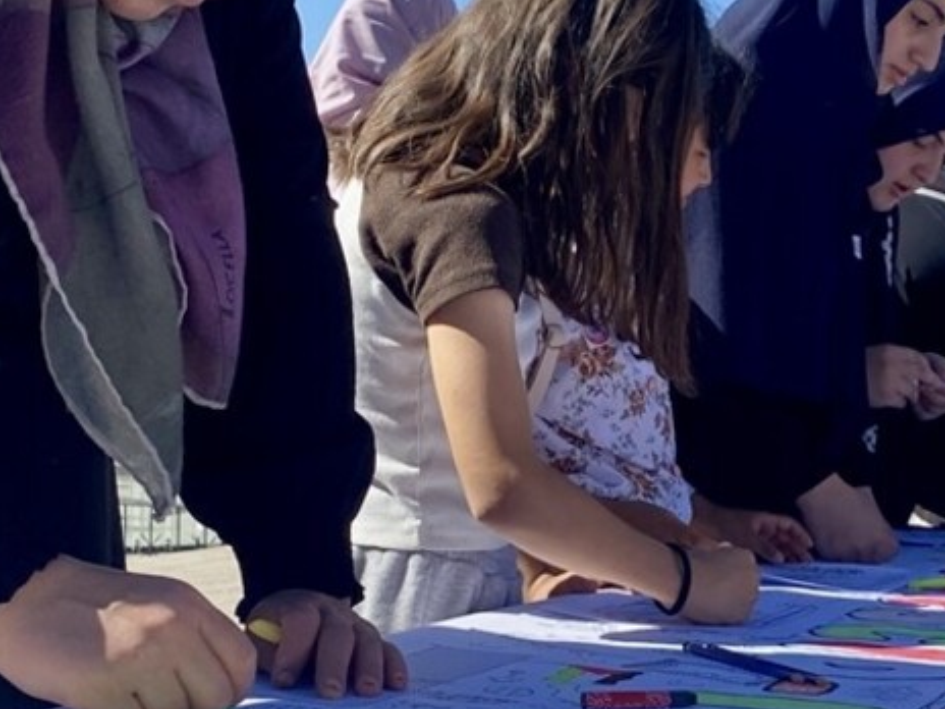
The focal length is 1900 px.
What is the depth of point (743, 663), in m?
1.722
